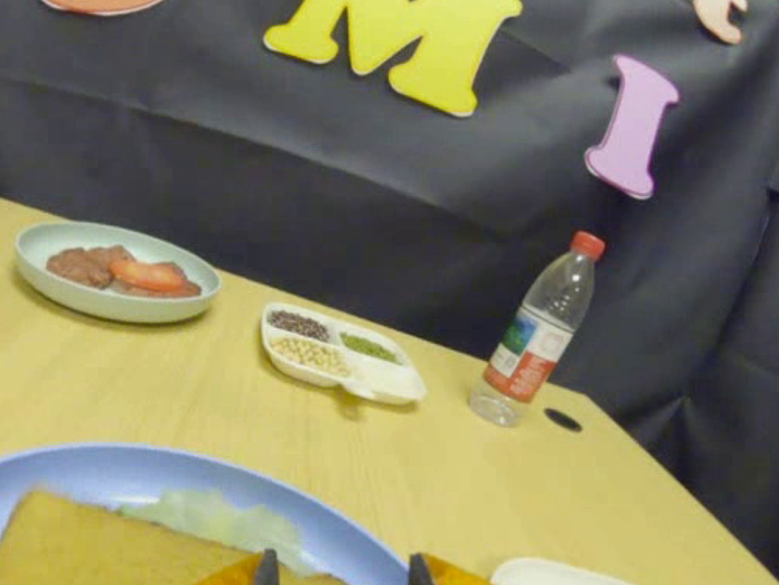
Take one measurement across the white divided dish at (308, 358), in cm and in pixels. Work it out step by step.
Actual size: about 16.7 cm
Edge pixels: (260, 332), (422, 378)
Size in pixels = sqrt((422 - 260)^2 + (378 - 332)^2) = 168 px
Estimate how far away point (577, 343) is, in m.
0.899
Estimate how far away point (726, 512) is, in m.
0.728
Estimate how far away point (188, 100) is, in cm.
63.5
